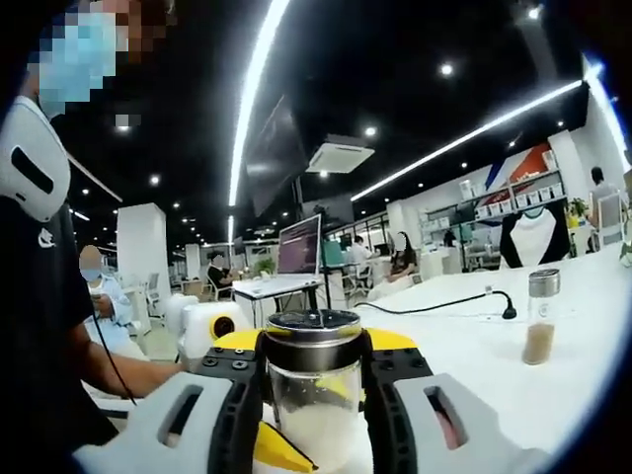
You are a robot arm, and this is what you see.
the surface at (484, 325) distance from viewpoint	353 millimeters
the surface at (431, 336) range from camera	362 millimeters
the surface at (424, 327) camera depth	415 millimeters
